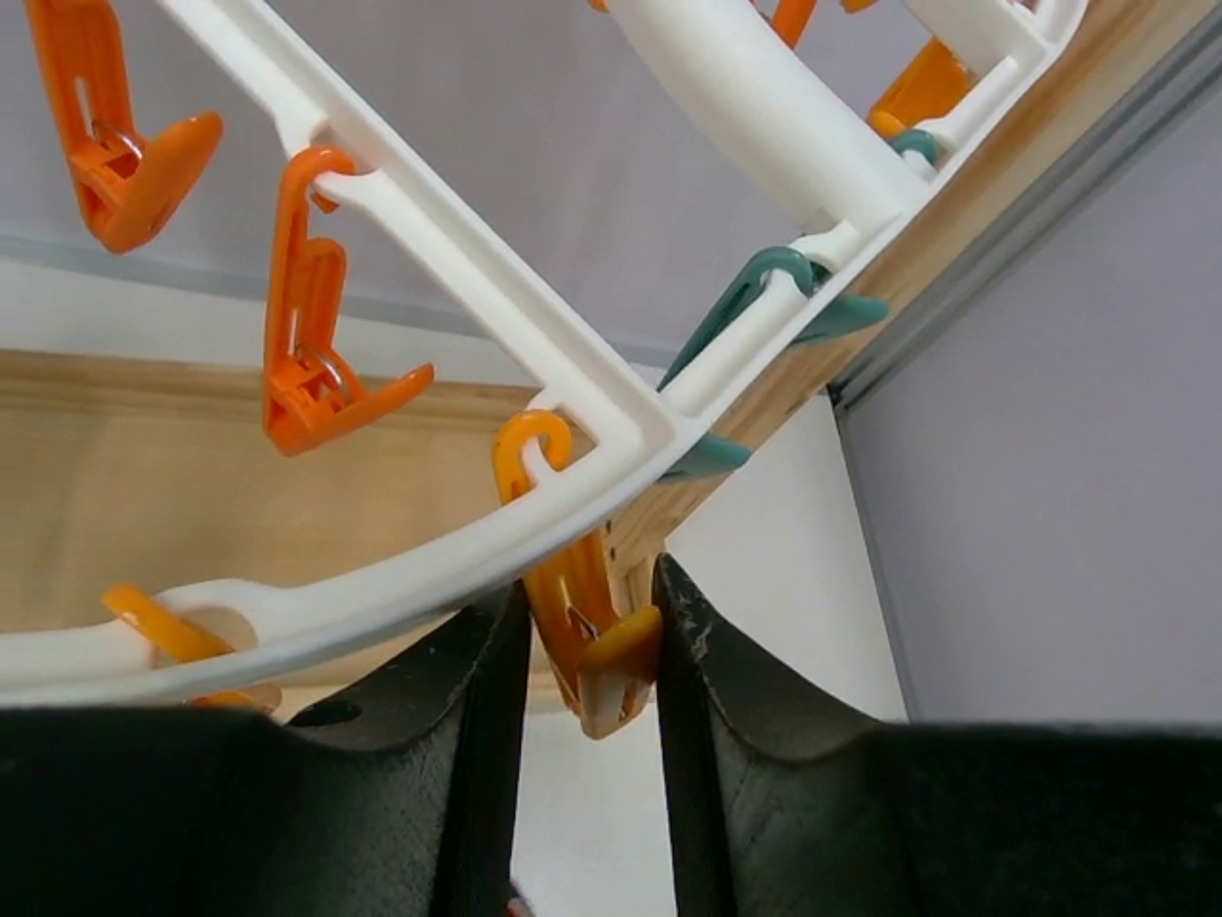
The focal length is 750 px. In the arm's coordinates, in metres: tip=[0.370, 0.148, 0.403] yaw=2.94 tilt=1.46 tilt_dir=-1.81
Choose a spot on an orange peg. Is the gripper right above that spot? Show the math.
Orange peg: at (602, 660)
Where the gripper would land: (592, 566)
Offset right in the image: about -0.002 m
Offset up in the image: about -0.023 m
Image right, in the arm's axes = (cos(yaw), sin(yaw)) = (cos(2.94), sin(2.94)) = (-0.980, 0.200)
Image up, in the arm's axes = (-sin(yaw), cos(yaw)) = (-0.200, -0.980)
Move = offset right * image right + offset up * image up = -0.002 * (-0.980, 0.200) + (-0.023) * (-0.200, -0.980) = (0.007, 0.022) m
New position = tip + move = (0.370, 0.148) + (0.007, 0.022) = (0.377, 0.170) m
Distance to move = sqrt(0.007^2 + 0.022^2) = 0.023 m
Lined up (within 0.02 m)? 0.023 >= 0.02, so no
